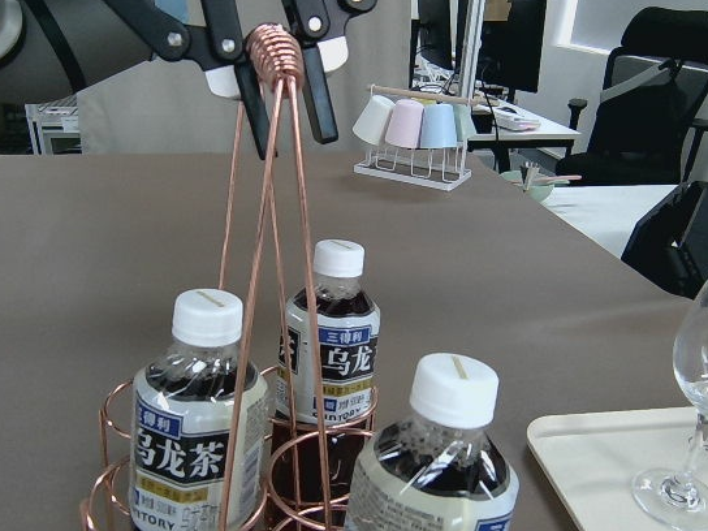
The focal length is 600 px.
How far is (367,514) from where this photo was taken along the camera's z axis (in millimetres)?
247

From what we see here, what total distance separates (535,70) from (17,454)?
6.758 feet

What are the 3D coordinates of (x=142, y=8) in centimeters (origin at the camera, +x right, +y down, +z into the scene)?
(-7.9, -9.7, 22.7)

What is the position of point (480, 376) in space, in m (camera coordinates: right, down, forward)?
(0.050, 0.044, 0.238)

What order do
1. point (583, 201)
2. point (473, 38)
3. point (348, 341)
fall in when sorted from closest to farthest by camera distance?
point (348, 341) → point (473, 38) → point (583, 201)

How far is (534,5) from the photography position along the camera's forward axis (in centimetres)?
209.2

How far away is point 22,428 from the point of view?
536 millimetres

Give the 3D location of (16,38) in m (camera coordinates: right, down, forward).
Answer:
(-0.186, -0.125, 0.330)

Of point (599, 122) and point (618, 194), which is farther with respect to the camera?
point (599, 122)

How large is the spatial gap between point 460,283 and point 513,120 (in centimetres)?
169.0

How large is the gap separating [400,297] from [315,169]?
1.983 ft

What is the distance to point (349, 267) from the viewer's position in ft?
1.17

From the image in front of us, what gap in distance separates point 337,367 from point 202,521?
118 mm

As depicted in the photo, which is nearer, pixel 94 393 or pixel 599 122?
pixel 94 393

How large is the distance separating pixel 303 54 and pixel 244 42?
0.96 inches

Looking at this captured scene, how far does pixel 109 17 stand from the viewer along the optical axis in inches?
13.83

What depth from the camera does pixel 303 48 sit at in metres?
0.24

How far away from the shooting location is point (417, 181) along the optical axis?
1272 millimetres

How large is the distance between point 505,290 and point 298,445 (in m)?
0.53

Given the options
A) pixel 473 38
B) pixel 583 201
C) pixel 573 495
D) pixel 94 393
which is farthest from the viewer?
pixel 583 201

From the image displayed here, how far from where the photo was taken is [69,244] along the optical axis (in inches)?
36.00

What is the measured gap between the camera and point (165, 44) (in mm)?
234

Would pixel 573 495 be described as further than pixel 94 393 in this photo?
No
